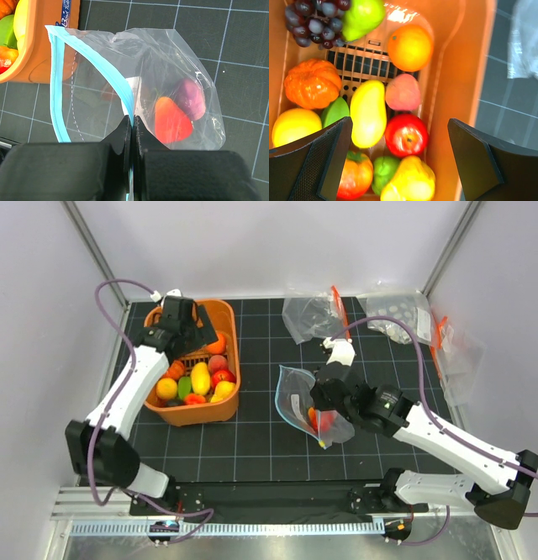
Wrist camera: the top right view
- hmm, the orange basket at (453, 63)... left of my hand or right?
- right
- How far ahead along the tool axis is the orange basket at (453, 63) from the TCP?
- 0.13 m
